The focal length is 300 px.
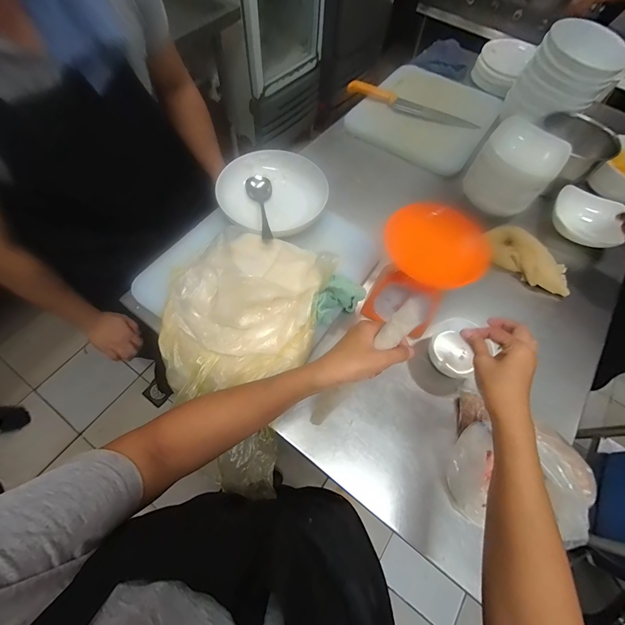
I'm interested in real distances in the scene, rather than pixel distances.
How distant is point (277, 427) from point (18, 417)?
1341mm

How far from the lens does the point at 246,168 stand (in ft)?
2.100

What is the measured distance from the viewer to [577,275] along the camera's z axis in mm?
662

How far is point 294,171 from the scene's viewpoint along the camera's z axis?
0.660 m

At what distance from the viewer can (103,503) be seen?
0.785 ft

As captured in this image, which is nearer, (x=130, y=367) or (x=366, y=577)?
(x=366, y=577)

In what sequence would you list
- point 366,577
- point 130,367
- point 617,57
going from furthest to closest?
point 130,367
point 617,57
point 366,577

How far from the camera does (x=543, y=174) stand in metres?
0.591

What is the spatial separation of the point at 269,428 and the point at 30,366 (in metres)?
1.721

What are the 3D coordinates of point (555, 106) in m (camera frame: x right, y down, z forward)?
(0.587, -0.498, 0.728)

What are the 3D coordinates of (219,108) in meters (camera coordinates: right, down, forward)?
(-0.435, -0.953, 1.407)

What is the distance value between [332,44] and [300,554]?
7.191 ft

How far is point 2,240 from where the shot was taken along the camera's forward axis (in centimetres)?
54.6

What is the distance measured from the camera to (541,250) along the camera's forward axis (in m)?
0.619

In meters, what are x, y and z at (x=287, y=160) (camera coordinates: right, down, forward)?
(-0.054, -0.331, 0.658)

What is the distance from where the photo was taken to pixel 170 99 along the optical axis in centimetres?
63.4

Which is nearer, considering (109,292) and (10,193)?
(10,193)

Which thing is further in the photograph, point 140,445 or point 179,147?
point 179,147

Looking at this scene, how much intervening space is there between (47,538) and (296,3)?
6.595 ft

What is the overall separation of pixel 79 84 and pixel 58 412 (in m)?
1.286

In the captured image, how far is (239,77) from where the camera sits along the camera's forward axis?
4.433 feet

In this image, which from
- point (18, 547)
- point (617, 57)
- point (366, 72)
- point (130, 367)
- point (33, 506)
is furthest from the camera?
point (366, 72)

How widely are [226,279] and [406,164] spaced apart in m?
0.607
